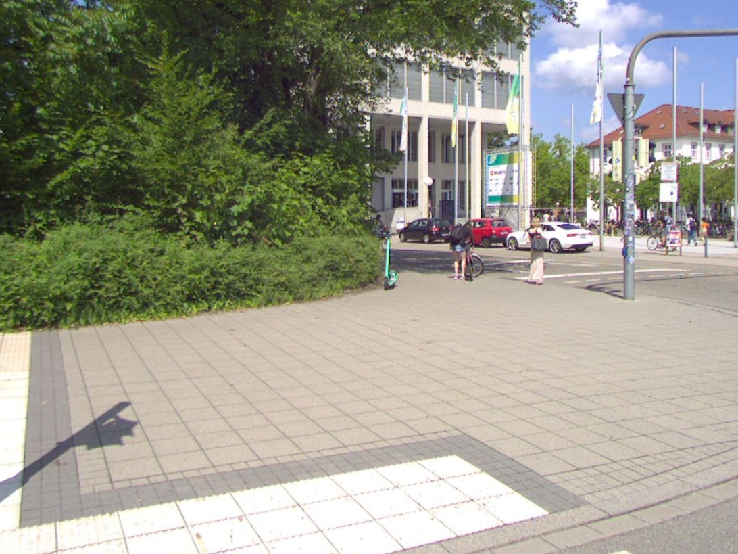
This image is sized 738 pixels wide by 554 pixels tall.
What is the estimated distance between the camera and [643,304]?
12.4m

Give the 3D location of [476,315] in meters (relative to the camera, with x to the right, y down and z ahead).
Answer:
(1.57, 0.54, 10.11)

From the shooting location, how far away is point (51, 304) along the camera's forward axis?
817cm

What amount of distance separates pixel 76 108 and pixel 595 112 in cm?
2511

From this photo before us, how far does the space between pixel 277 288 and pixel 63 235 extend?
343 cm

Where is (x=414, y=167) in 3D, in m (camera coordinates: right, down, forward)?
(3.95, -9.25, 58.46)

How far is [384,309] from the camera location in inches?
405

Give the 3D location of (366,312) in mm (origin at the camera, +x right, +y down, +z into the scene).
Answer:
(-45, 492, 9909)

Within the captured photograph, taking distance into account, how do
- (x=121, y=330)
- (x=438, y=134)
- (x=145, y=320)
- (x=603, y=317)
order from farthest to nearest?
(x=438, y=134) > (x=603, y=317) > (x=145, y=320) > (x=121, y=330)

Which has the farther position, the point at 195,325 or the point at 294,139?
the point at 294,139

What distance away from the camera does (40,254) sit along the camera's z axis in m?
8.67

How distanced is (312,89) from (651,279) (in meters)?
10.4

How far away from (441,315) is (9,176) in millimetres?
6494

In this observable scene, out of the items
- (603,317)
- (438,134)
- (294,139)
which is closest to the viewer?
(603,317)

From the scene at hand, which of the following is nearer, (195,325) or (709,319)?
(195,325)

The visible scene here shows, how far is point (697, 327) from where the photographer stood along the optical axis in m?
9.86

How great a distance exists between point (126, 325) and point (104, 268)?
847 millimetres

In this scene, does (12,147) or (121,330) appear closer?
(121,330)

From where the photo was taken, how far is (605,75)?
1233 inches

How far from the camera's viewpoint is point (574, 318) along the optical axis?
1022cm

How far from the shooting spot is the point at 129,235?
10.1 meters

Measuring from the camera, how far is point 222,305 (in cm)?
987

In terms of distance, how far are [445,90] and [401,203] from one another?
10086 millimetres
